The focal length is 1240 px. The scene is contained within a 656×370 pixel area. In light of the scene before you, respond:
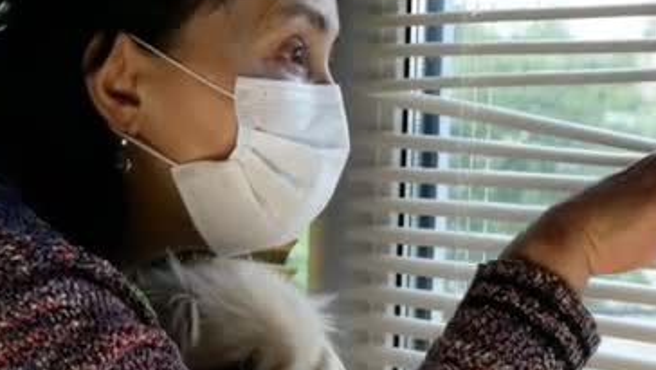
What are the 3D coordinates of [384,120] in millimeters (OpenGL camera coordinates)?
(60, 69, -1320)

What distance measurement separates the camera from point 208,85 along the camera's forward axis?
1005 millimetres

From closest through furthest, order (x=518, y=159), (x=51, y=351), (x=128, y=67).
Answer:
(x=51, y=351) < (x=128, y=67) < (x=518, y=159)

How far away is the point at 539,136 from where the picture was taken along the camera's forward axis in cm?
119

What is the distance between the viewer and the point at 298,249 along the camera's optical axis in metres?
1.46

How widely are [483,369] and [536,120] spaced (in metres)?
0.47

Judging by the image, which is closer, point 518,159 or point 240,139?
point 240,139

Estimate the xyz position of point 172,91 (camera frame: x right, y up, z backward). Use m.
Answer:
(-0.13, 0.08, -1.01)

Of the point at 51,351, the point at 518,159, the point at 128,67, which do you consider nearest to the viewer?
the point at 51,351

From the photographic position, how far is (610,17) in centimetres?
111

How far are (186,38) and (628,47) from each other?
1.27 feet

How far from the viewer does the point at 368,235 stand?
133cm

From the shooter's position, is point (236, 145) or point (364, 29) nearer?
point (236, 145)

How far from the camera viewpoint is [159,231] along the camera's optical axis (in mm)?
1085

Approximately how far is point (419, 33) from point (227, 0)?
366mm

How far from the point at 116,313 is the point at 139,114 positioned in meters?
0.31

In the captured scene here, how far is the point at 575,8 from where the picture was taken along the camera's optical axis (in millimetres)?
1133

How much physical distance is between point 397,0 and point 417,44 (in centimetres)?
6

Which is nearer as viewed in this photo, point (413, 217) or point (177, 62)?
point (177, 62)

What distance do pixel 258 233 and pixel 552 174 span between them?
0.29m

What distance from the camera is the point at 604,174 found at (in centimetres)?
113

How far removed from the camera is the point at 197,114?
3.34 ft

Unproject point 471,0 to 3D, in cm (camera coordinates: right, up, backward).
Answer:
(14, 18, -124)
